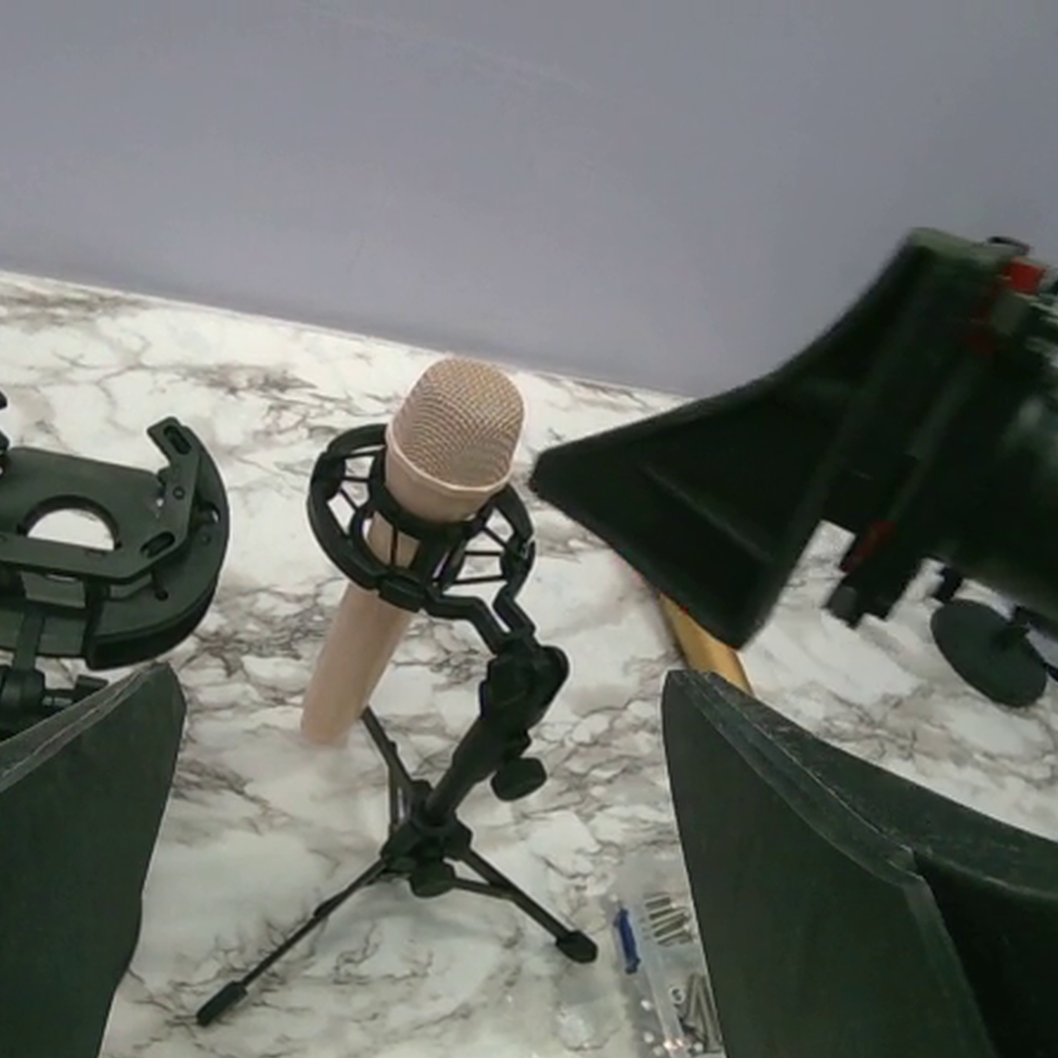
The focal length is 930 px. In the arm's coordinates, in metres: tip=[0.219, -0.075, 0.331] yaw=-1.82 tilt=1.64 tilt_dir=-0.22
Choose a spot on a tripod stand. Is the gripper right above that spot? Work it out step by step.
Tripod stand: at (427, 841)
Spot straight below the gripper: below the image
Error right in the image ≈ 0.085 m
Error up in the image ≈ 0.121 m
Image right, in the arm's axes = (cos(yaw), sin(yaw)) = (cos(-1.82), sin(-1.82)) = (-0.247, -0.969)
Image up, in the arm's axes = (-sin(yaw), cos(yaw)) = (0.969, -0.247)
Move = error right × image right + error up × image up = 0.085 × (-0.247, -0.969) + 0.121 × (0.969, -0.247) = (0.096, -0.112) m
New position = tip + move = (0.219, -0.075) + (0.096, -0.112) = (0.315, -0.187) m
Length of the move = √(0.096² + (-0.112)²) = 0.148 m
Lined up (within 0.02 m)? 0.148 ≥ 0.02, so no
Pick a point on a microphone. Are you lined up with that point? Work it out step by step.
Microphone: at (453, 436)
Spot straight below the gripper: below the image
Error right in the image ≈ 0.030 m
Error up in the image ≈ 0.175 m
Image right, in the arm's axes = (cos(yaw), sin(yaw)) = (cos(-1.82), sin(-1.82)) = (-0.247, -0.969)
Image up, in the arm's axes = (-sin(yaw), cos(yaw)) = (0.969, -0.247)
Move = error right × image right + error up × image up = 0.030 × (-0.247, -0.969) + 0.175 × (0.969, -0.247) = (0.162, -0.072) m
New position = tip + move = (0.219, -0.075) + (0.162, -0.072) = (0.381, -0.147) m
Length of the move = √(0.162² + (-0.072)²) = 0.177 m
Lined up (within 0.02 m)? 0.177 ≥ 0.02, so no
